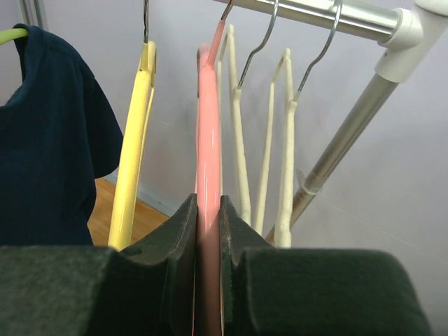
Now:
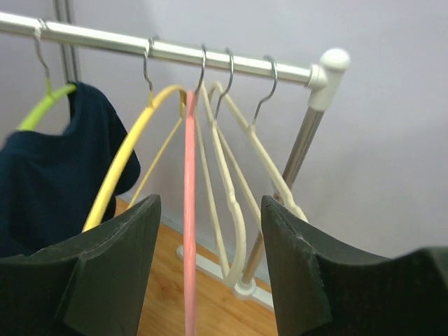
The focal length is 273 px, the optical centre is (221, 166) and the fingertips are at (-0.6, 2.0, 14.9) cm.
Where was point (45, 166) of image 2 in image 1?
out of view
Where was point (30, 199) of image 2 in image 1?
out of view
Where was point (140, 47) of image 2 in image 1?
out of view
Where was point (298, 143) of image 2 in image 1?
[347, 126]
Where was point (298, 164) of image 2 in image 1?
[341, 155]
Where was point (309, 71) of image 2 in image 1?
[394, 17]
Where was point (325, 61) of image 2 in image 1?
[425, 3]
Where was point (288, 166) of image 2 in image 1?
[325, 156]
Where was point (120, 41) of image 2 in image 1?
out of view
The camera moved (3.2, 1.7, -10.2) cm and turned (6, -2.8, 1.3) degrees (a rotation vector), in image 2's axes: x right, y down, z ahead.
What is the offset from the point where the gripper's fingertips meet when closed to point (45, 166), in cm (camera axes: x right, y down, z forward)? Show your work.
In image 1: out of view, so can't triangulate
Depth: about 28.3 cm
Right of the camera: about -18.6 cm
Down from the camera: about 0.1 cm
From the fingertips = (right, down, depth) - fingertips = (-18.6, 0.1, 28.3) - (-0.6, 2.0, 14.9) = (-18.0, -1.9, 13.4) cm
Would closing now pinch that exact spot? no
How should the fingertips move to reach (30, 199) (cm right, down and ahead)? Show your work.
In image 1: out of view, so can't triangulate
Depth: about 25.9 cm
Right of the camera: about -18.4 cm
Down from the camera: about 3.2 cm
From the fingertips = (right, down, depth) - fingertips = (-18.4, 3.2, 25.9) - (-0.6, 2.0, 14.9) = (-17.8, 1.2, 11.0) cm
Would closing now pinch that exact spot? no
